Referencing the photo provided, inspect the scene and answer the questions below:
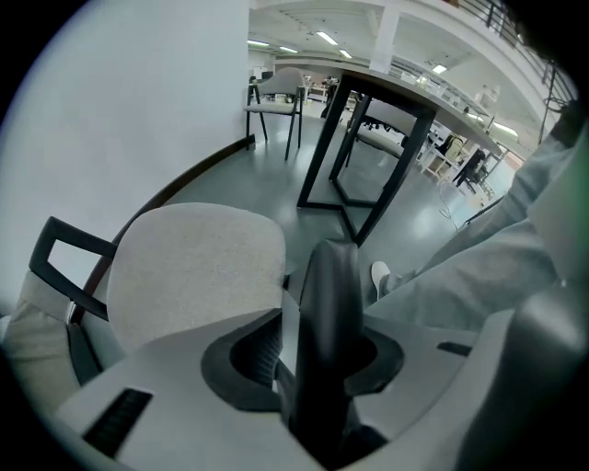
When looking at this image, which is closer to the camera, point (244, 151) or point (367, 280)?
point (367, 280)

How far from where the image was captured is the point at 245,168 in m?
1.084

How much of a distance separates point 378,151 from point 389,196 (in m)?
1.814

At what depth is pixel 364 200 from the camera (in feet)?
3.360

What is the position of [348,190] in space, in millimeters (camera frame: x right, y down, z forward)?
(415, -381, 1063)

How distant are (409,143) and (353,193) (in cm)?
72.0

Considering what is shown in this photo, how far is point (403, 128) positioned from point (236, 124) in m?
1.474

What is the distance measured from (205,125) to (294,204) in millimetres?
990

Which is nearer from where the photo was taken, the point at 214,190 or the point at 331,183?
the point at 214,190

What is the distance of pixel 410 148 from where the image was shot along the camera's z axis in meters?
0.341

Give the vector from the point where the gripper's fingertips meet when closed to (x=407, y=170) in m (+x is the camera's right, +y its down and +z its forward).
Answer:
(0.384, -0.293, 0.282)

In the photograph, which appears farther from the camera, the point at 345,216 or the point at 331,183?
the point at 331,183

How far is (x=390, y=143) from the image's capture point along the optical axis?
71.1cm

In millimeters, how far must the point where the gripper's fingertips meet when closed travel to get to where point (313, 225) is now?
745

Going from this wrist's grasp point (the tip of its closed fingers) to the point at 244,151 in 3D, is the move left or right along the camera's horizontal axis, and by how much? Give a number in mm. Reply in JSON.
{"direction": "left", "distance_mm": 552}

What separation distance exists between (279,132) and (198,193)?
135.0cm

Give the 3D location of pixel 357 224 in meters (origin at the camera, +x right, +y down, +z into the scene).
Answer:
(0.404, -0.091, 0.886)

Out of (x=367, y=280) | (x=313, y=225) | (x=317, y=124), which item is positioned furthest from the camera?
(x=317, y=124)

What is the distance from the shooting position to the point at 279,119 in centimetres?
192.9

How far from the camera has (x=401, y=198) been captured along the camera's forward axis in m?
1.161

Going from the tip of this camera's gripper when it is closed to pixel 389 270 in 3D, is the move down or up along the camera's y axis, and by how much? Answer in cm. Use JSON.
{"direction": "down", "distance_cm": 15.0}

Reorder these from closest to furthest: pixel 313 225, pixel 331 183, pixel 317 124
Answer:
pixel 313 225, pixel 331 183, pixel 317 124

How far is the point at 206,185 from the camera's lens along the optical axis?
0.944m

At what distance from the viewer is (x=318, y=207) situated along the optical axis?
2.970 ft

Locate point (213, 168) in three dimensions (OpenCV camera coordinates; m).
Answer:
(-0.744, -0.617, 1.061)

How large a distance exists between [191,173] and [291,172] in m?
0.843

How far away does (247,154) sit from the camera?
1220 mm
